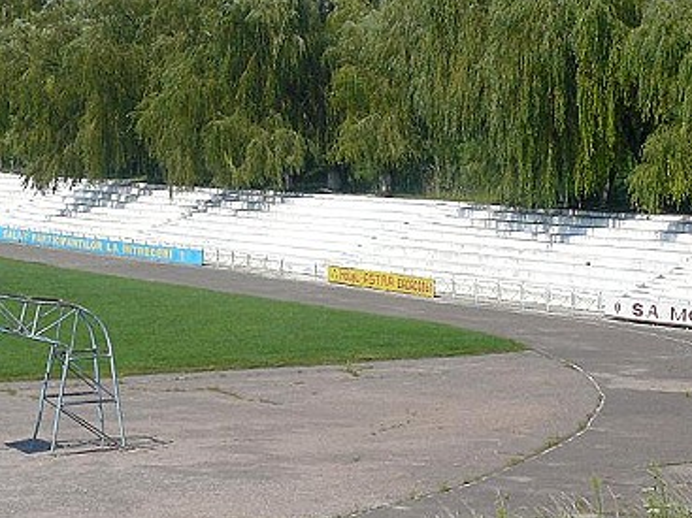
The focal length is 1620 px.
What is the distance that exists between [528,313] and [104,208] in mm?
31508

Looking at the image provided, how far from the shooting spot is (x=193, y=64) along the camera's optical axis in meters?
64.8

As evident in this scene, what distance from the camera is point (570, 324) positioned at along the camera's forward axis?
1676 inches

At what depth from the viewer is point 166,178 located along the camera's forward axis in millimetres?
68152

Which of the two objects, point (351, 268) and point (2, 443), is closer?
point (2, 443)

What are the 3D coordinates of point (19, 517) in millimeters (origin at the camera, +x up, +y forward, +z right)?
(-3340, 20953, -4217)

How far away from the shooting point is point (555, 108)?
48.4m

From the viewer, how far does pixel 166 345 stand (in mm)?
37401

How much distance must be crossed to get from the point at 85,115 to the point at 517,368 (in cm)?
3989

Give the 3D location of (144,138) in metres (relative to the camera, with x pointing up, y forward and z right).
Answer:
(5.12, 68.50, -8.56)

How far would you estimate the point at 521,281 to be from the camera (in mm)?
48210

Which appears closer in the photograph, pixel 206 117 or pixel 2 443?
pixel 2 443

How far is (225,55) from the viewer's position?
63.7 meters

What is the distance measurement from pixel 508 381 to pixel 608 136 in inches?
646

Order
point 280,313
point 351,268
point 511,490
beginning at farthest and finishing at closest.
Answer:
point 351,268 → point 280,313 → point 511,490

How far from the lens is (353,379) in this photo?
33.2 m

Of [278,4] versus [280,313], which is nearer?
[280,313]

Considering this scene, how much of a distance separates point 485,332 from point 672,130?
910 centimetres

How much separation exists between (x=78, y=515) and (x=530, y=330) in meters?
21.9

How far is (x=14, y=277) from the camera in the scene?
52.1 metres

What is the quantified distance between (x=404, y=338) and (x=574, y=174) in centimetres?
1218

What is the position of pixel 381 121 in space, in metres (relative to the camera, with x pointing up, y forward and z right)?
(5.14, 60.51, 1.34)

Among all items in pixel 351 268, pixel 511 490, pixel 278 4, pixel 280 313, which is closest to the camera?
pixel 511 490
